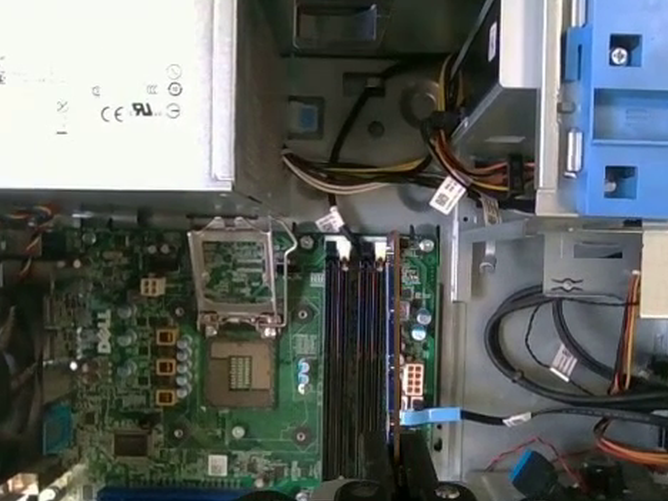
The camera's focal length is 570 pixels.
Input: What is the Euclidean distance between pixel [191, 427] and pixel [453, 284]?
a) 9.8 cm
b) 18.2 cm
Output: b) 18.2 cm
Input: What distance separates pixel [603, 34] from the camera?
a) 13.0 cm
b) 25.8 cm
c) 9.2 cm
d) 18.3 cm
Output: d) 18.3 cm
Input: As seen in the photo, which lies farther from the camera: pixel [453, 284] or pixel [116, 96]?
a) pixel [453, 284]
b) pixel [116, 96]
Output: a) pixel [453, 284]
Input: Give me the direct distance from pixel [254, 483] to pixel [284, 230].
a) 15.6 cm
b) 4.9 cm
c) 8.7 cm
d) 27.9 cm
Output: a) 15.6 cm
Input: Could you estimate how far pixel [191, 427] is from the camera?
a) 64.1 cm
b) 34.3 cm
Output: b) 34.3 cm
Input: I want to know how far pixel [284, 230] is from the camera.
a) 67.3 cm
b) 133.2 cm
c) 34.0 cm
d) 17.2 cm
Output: c) 34.0 cm
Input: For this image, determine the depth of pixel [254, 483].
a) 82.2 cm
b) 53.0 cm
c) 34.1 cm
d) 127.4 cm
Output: c) 34.1 cm
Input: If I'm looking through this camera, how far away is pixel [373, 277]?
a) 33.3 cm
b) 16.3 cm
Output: a) 33.3 cm
